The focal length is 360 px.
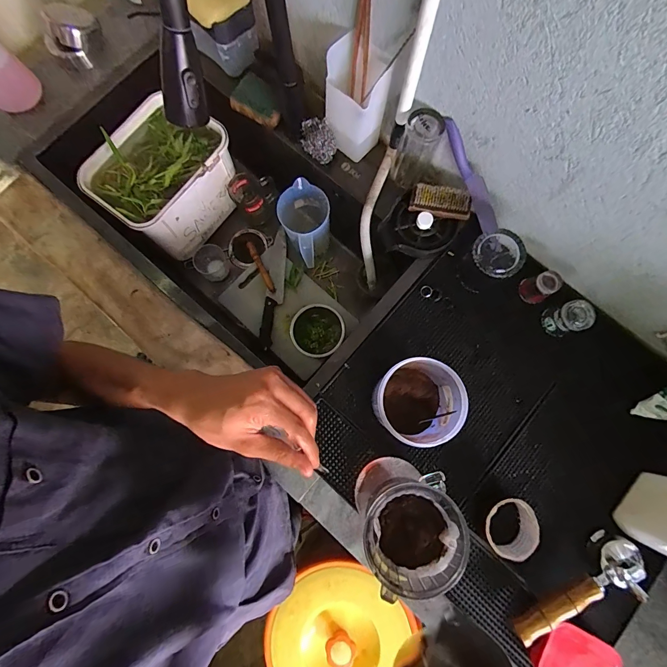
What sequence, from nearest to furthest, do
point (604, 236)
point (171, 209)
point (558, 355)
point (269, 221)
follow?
point (604, 236)
point (558, 355)
point (171, 209)
point (269, 221)

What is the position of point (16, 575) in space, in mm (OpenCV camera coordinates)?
(-196, 150, 220)

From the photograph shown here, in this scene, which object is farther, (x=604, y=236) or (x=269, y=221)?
(x=269, y=221)

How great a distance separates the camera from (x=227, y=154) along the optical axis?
2.402 ft

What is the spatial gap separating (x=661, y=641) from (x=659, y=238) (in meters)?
0.61

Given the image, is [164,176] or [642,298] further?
[164,176]

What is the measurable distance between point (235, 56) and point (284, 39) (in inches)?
6.27

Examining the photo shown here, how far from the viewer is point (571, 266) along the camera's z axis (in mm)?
617

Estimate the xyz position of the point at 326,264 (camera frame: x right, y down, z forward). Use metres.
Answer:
(-0.017, -0.169, 0.866)

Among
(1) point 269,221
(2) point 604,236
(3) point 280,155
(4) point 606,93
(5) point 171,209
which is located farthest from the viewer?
(1) point 269,221

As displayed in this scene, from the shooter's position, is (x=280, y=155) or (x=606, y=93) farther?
(x=280, y=155)

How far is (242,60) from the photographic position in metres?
0.70

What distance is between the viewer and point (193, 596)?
13.60 inches

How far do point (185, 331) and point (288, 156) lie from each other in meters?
0.47

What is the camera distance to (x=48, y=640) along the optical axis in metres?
0.22

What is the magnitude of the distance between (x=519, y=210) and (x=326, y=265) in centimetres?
42.8

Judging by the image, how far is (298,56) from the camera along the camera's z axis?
65.2 cm

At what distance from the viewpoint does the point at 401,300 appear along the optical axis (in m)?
0.65

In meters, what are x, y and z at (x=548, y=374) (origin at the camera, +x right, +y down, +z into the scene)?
(0.376, 0.072, 0.624)

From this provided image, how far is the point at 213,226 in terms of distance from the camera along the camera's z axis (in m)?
0.88

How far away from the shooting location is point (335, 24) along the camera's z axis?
0.57m

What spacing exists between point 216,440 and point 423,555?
275 millimetres
